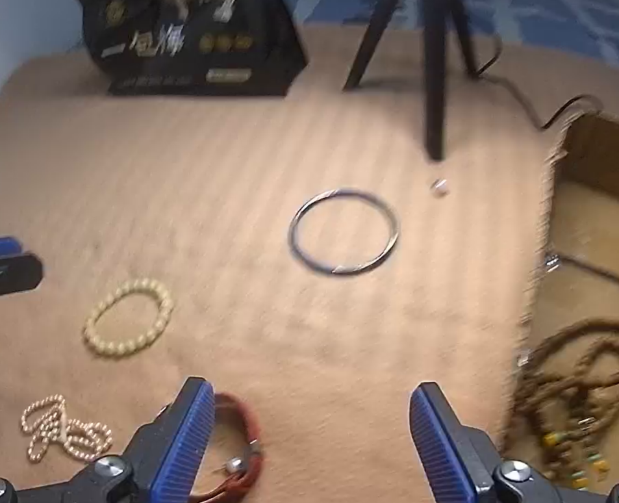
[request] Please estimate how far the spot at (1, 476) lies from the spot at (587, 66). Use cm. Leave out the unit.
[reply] 67.2
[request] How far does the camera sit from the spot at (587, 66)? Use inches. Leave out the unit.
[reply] 14.8
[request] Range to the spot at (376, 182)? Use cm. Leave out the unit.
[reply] 30.3
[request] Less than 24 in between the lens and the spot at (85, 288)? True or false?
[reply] true
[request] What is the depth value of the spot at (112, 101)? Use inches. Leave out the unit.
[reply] 17.1
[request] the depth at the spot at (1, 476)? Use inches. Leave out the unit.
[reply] 7.8
